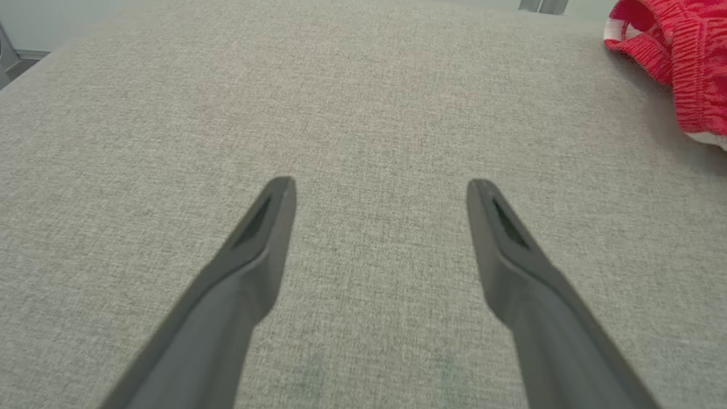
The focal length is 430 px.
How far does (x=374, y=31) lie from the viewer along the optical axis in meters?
0.321

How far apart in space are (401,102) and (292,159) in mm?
79

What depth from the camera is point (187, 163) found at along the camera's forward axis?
22.1cm

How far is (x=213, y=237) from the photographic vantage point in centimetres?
19.2

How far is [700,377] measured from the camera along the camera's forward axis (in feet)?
0.522

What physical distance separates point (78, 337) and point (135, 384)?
0.133 metres

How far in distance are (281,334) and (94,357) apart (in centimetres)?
6.9

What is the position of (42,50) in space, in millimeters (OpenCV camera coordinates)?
(-648, -310, 828)

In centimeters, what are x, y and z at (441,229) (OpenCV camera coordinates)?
(3.5, 1.1, 19.6)

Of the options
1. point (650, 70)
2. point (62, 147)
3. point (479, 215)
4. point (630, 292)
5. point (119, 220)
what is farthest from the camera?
point (650, 70)

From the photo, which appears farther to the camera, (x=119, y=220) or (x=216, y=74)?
(x=216, y=74)

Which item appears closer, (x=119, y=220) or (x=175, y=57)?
(x=119, y=220)

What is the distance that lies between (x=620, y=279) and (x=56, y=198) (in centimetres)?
26.2

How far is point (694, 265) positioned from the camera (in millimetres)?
187

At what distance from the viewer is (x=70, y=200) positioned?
206 mm

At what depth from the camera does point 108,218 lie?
0.652ft

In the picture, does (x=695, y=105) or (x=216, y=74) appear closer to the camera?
(x=695, y=105)

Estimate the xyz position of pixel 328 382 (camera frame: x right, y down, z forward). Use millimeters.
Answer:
(-13, 63, 158)

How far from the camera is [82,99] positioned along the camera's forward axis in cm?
26.1

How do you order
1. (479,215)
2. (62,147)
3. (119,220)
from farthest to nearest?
(62,147) → (119,220) → (479,215)

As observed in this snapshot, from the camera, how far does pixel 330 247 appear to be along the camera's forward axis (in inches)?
7.48

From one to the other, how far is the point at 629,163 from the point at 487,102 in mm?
84
